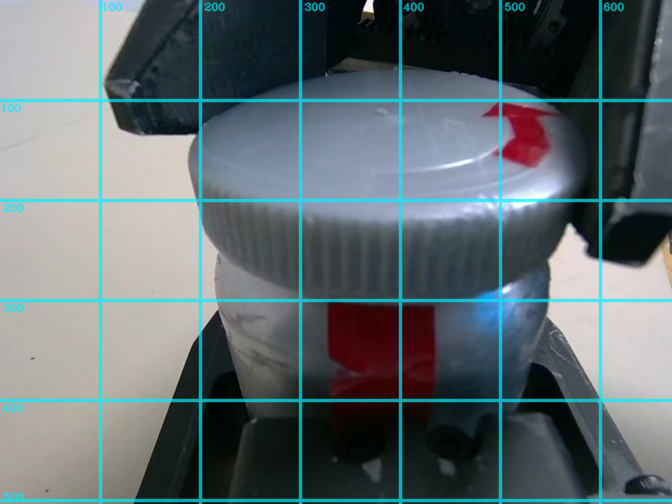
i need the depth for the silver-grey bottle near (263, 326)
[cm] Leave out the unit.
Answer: 6.7
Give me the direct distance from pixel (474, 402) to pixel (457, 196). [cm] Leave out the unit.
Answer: 3.6
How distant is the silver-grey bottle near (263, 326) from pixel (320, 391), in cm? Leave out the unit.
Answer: 1.4
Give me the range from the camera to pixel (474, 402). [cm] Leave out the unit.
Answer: 6.8
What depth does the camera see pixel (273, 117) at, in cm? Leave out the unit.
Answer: 7.1
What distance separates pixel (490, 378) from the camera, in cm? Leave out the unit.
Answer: 6.7
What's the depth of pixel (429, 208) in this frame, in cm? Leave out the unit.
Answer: 5.0
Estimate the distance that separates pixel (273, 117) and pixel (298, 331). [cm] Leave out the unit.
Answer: 3.7
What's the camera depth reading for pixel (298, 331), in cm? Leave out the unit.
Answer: 6.4
